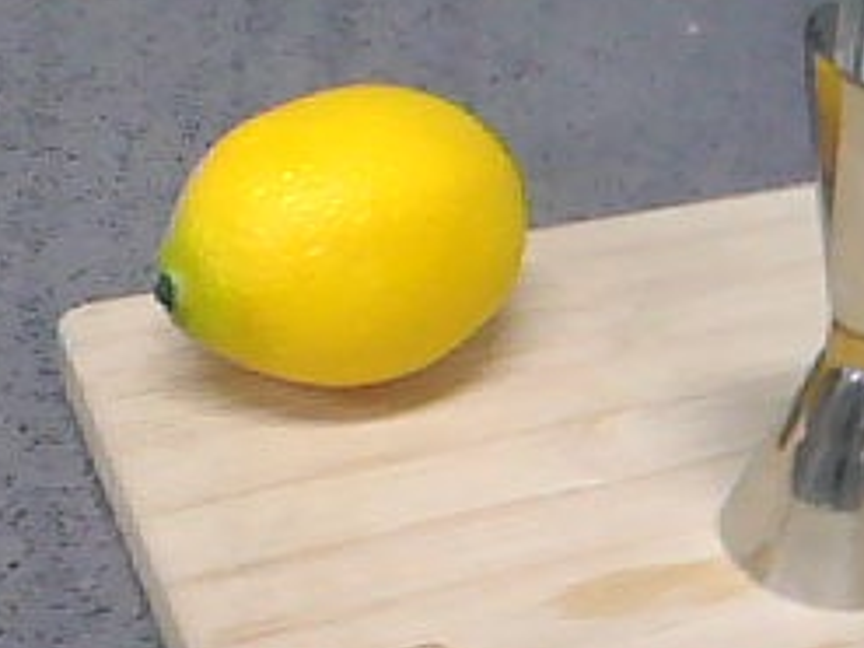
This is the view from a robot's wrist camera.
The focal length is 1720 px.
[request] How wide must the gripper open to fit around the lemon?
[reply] 0.075 metres.
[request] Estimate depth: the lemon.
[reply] 0.355 metres.
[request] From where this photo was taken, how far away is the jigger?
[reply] 0.337 metres.
